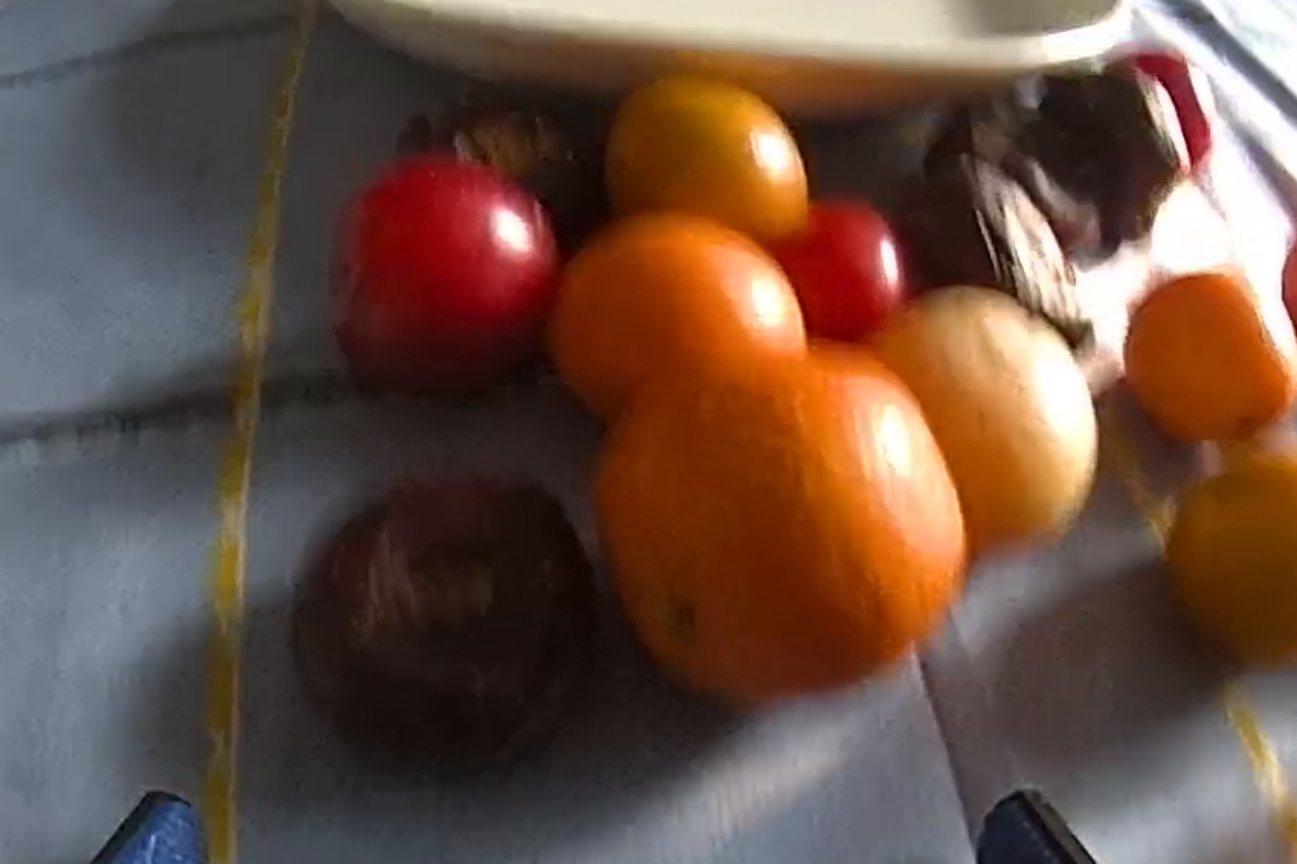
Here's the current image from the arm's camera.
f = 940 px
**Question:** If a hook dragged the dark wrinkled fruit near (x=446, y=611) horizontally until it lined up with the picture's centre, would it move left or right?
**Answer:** Right.

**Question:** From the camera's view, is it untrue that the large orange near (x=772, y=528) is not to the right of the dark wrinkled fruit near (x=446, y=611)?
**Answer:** Yes.

